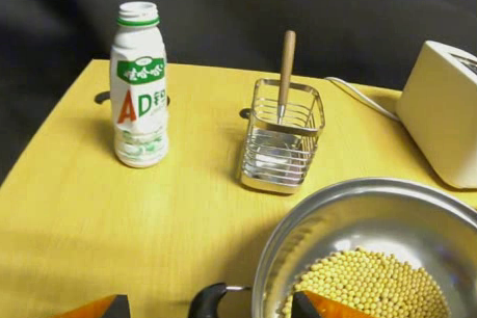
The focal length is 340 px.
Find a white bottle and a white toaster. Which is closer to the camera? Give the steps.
White bottle: at (138, 60), depth ≈ 29.5 cm
White toaster: at (471, 117), depth ≈ 35.5 cm
Depths: 29.5 < 35.5
Closer: white bottle
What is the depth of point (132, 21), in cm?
27.8
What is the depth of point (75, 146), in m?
0.397
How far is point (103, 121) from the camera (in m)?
0.445
